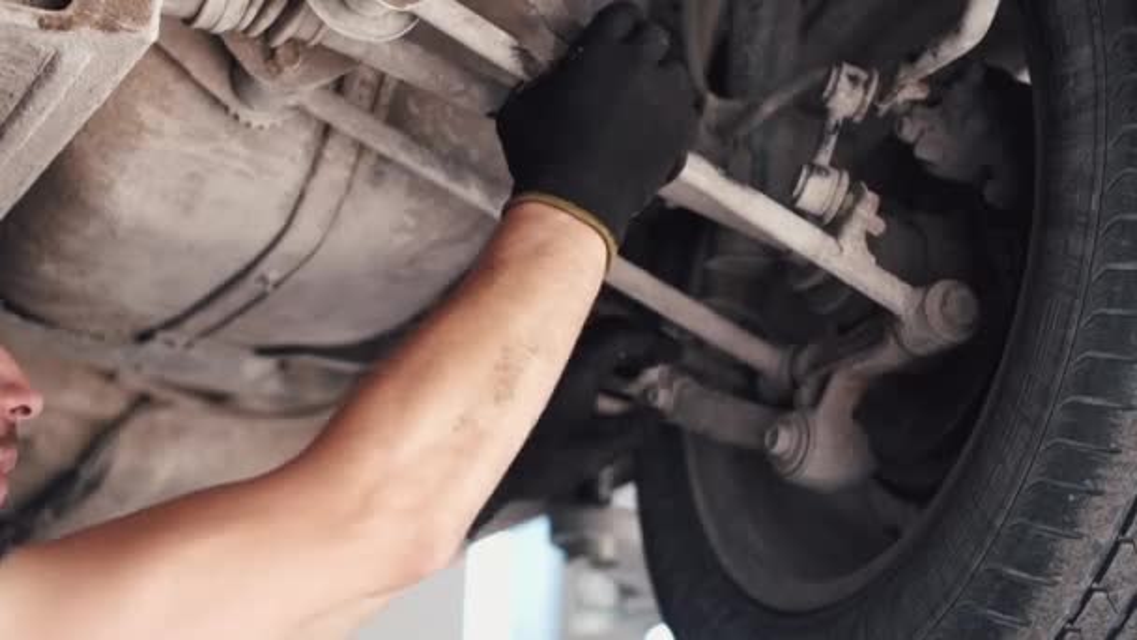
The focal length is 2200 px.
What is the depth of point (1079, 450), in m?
1.347
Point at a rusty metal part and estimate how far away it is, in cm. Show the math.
Position in the image: (494, 201)
Edges: (311, 96), (786, 369)
Size in pixels = √((786 - 311)² + (369 - 96)²) = 548 px
True size ≈ 38.0 cm
Distance = focal length · true size / size in pixels = 2200 · 38.0 / 548 = 152.6 cm
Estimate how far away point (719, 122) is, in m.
1.576
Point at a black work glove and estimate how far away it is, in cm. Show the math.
Position in the image: (578, 420)
Edges: (475, 528), (649, 330)
Size in pixels = √((649 - 475)² + (528 - 330)²) = 264 px
True size ≈ 21.4 cm
Distance = focal length · true size / size in pixels = 2200 · 21.4 / 264 = 178.3 cm
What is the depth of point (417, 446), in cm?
127.1
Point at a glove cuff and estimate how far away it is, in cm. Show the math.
Position in the image: (575, 214)
Edges: (522, 191), (618, 242)
Size in pixels = √((618 - 522)² + (242 - 191)²) = 109 px
True size ≈ 6.7 cm
Distance = focal length · true size / size in pixels = 2200 · 6.7 / 109 = 135.2 cm
